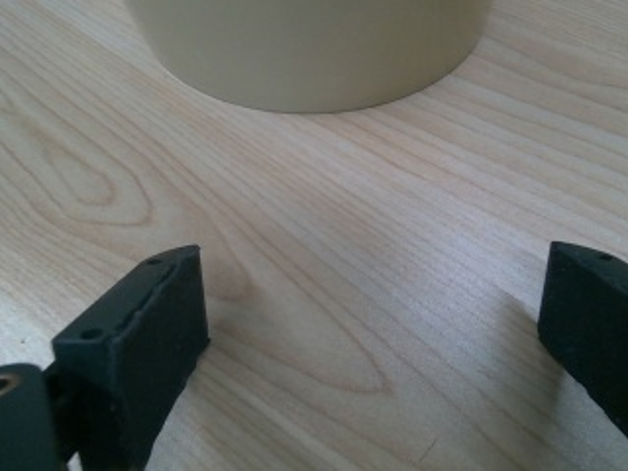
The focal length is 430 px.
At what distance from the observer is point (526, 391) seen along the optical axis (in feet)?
0.303

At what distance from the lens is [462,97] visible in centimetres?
13.7

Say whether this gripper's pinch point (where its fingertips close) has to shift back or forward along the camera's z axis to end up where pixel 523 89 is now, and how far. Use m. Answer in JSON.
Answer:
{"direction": "forward", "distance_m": 0.026}

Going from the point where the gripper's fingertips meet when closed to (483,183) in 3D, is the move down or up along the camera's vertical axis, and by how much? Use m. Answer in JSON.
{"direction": "up", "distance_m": 0.021}

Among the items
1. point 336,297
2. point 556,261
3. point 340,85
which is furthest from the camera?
point 340,85

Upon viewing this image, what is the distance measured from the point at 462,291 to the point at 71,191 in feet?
0.365

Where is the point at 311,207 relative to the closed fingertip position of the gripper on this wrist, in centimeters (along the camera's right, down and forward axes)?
(-1.6, -1.4, 0.7)

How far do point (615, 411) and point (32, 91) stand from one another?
0.180 m

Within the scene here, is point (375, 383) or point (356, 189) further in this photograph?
point (356, 189)

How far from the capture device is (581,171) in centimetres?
12.0

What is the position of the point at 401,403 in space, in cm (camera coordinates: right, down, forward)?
(1.9, 3.7, 9.3)

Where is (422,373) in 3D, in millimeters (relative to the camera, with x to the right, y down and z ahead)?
(25, 31, 95)

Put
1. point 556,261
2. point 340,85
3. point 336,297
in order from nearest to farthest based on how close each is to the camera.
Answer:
point 556,261 → point 336,297 → point 340,85

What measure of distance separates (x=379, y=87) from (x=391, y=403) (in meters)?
0.090

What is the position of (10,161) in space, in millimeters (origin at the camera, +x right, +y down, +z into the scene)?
(-90, -22, 131)

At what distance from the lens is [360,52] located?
0.117 metres

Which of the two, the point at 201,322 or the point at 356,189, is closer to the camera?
the point at 201,322

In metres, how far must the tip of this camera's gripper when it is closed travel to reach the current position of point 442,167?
0.037

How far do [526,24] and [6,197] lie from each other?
0.596ft

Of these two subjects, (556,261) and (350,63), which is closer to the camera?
(556,261)

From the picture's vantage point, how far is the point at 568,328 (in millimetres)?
77

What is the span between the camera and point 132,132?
0.135m

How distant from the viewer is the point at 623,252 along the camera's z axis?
0.107 metres

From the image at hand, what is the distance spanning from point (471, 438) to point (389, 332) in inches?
1.11

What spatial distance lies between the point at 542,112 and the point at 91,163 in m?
0.140

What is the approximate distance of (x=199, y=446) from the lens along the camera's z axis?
91 mm

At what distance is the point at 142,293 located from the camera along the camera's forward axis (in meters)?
0.068
